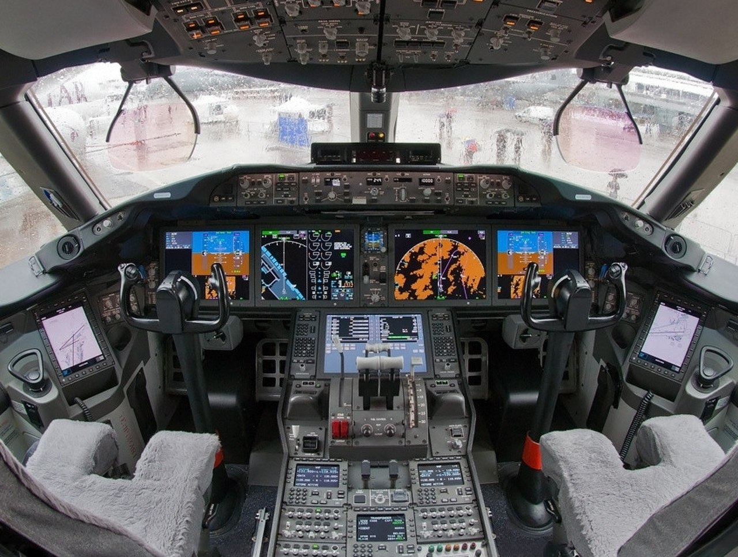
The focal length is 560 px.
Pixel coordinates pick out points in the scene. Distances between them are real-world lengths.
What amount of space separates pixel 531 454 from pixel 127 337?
221 cm

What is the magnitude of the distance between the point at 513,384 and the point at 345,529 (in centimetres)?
129

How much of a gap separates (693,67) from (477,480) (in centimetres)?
216

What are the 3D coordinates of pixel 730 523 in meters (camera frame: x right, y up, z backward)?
(0.58, -0.39, -0.90)

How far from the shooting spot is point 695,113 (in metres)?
3.04

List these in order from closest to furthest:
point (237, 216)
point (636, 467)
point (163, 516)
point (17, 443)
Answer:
point (163, 516), point (636, 467), point (17, 443), point (237, 216)

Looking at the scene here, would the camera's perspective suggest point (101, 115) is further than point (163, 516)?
Yes

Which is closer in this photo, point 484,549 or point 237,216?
point 484,549

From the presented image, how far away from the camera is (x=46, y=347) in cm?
270

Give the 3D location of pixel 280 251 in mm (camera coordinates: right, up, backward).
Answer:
(-494, 153, -3154)

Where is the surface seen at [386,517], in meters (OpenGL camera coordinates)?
(0.07, -0.98, -2.32)

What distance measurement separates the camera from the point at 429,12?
2094mm

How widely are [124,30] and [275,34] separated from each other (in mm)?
599

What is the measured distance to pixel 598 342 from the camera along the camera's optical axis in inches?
127

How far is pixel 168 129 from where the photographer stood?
3.28m

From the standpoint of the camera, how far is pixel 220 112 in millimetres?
3365

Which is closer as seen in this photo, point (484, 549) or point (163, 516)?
point (163, 516)

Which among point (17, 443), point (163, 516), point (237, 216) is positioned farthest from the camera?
point (237, 216)

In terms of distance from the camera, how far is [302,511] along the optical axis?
2334mm

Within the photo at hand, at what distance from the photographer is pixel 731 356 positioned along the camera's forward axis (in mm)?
2602

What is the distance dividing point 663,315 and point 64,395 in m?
3.00

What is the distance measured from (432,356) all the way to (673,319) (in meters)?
1.22

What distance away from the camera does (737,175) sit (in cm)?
311
